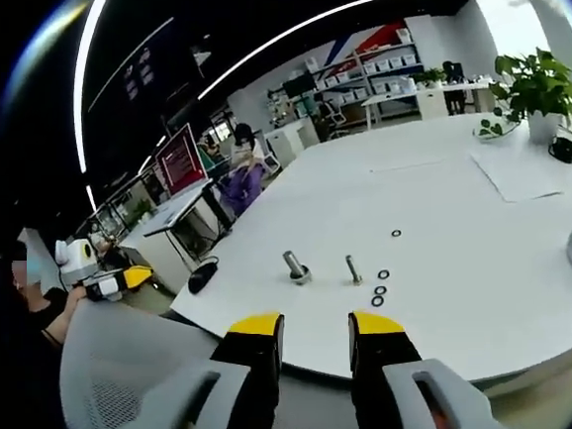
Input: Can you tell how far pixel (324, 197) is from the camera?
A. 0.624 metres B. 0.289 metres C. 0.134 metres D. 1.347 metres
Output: A
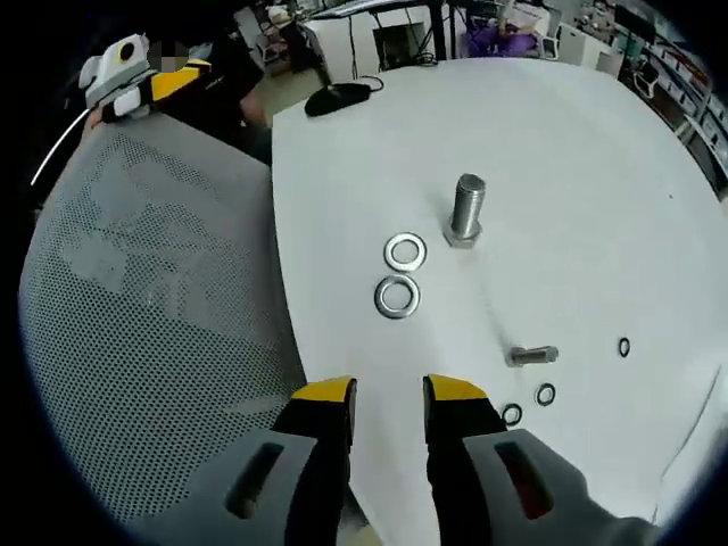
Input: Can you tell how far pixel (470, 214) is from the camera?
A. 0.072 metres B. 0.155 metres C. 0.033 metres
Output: B
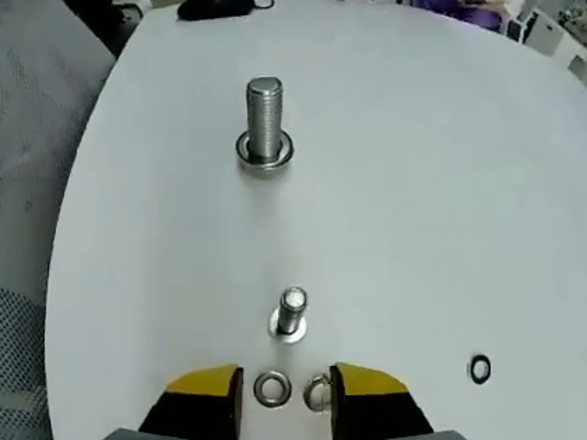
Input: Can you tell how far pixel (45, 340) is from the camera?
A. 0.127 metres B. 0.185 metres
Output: A
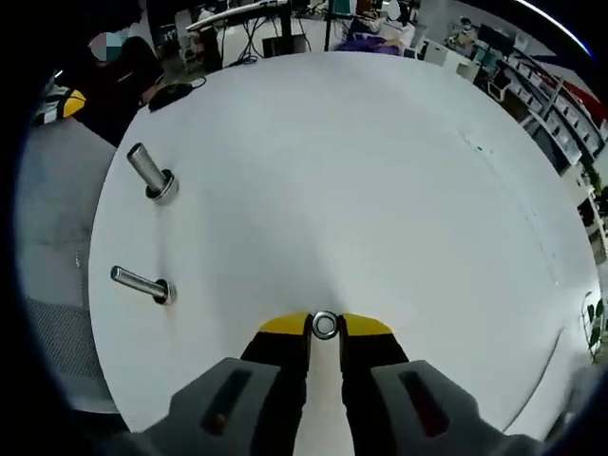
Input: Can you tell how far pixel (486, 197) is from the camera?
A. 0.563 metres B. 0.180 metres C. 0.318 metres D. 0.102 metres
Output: B
